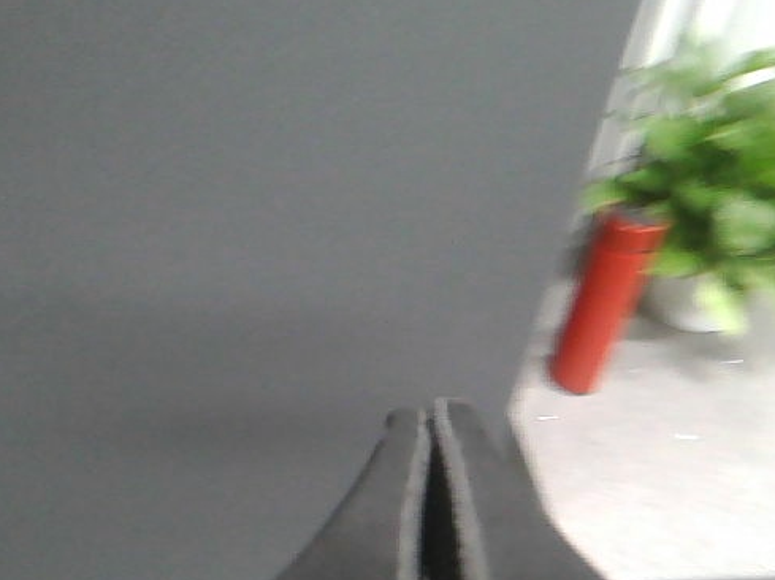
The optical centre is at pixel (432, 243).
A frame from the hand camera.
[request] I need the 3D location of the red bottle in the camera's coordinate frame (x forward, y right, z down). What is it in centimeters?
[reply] (79.0, 19.9, -0.7)
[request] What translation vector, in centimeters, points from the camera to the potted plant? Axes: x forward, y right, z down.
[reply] (91.2, 37.3, -6.9)
